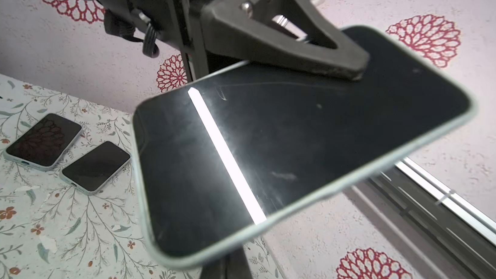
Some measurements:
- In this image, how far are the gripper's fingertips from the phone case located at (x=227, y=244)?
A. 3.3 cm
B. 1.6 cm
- A. 3.3 cm
